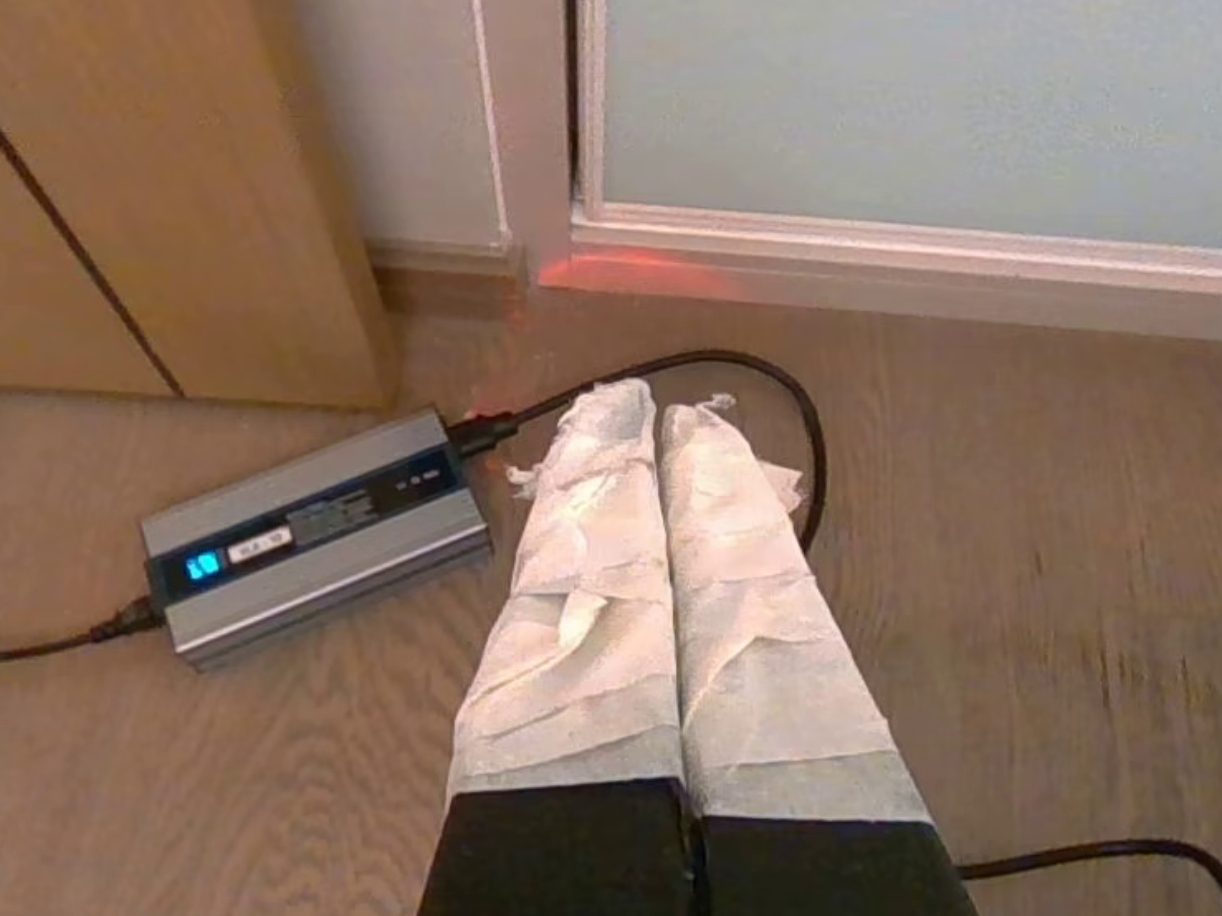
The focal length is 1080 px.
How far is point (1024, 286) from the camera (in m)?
0.803
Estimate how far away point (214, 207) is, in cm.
59.7
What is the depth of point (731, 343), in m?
0.836
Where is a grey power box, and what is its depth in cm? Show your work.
Location: (353, 520)
Endpoints: (153, 600), (463, 477)
Size in pixels = sqrt((463 - 153)^2 + (600 - 477)^2) = 334 px
Real size ≈ 22.0 cm
Depth = focal length * real size / size in pixels = 1080 * 22.0 / 334 = 71.1 cm
